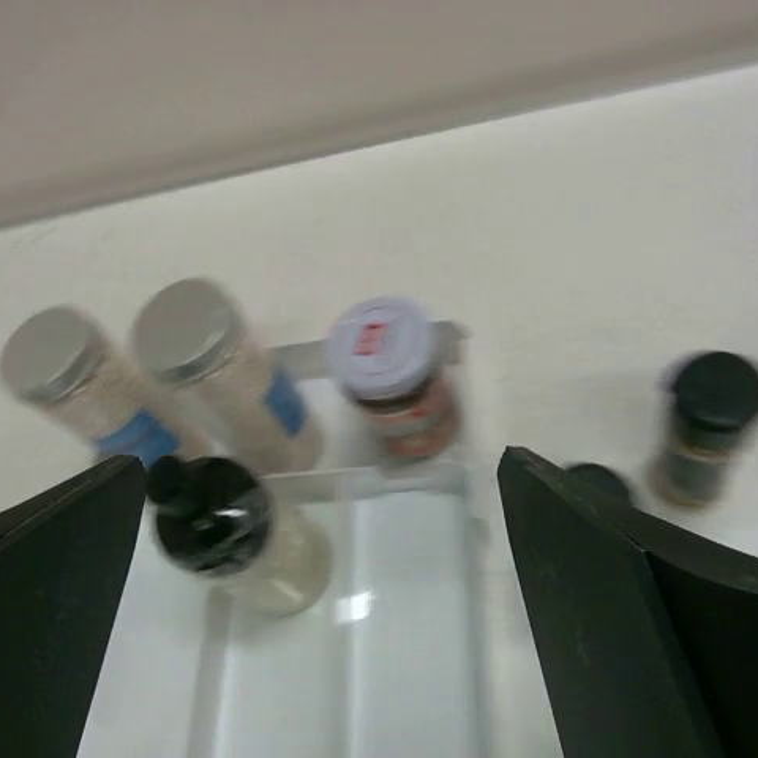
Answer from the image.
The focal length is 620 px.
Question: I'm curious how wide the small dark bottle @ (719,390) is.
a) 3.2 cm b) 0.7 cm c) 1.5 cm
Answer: a

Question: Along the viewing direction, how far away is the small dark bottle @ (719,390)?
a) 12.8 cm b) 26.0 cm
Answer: b

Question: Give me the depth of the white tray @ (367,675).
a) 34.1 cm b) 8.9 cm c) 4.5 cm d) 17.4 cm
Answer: a

